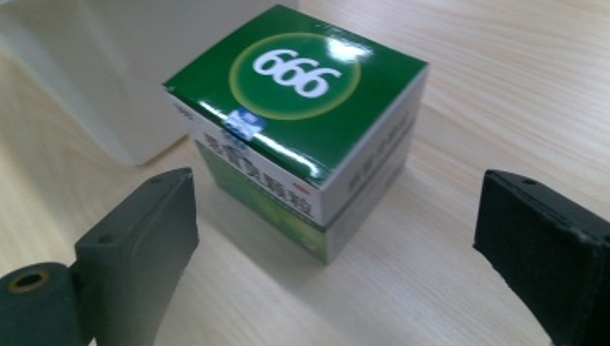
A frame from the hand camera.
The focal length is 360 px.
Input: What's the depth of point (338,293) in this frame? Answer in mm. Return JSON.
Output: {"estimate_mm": 174}
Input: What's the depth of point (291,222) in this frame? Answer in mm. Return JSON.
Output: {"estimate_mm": 165}
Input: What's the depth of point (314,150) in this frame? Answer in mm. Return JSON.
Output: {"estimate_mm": 127}
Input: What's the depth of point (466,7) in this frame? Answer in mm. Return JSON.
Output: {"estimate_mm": 289}
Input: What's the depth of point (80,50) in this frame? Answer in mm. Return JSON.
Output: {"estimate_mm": 152}
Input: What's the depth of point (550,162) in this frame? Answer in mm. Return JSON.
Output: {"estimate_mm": 204}
